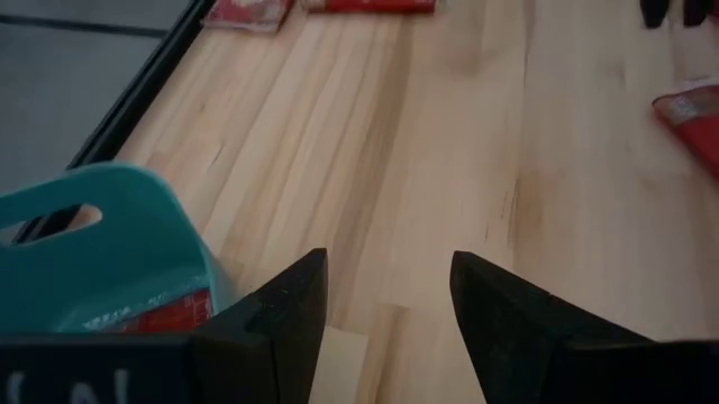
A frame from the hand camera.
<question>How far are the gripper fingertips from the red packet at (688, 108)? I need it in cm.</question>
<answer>34.6</answer>
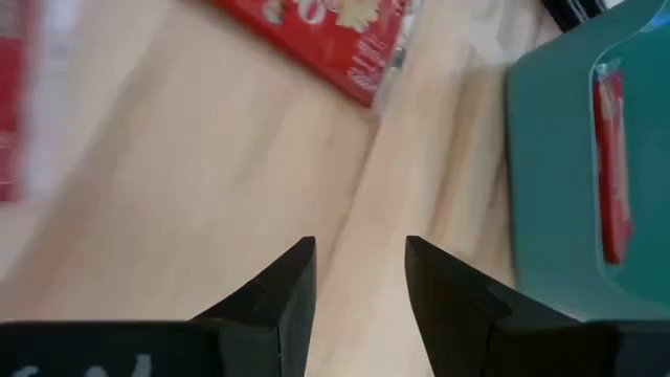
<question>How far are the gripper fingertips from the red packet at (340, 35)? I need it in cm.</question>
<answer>14.6</answer>
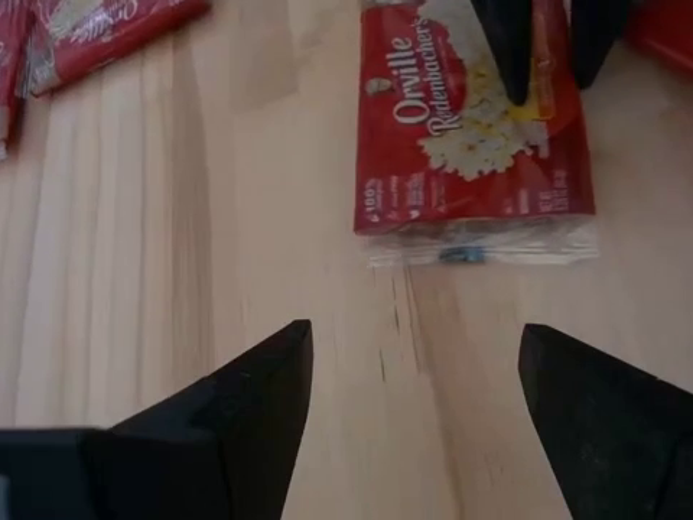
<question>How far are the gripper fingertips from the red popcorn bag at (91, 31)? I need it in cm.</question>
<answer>38.1</answer>
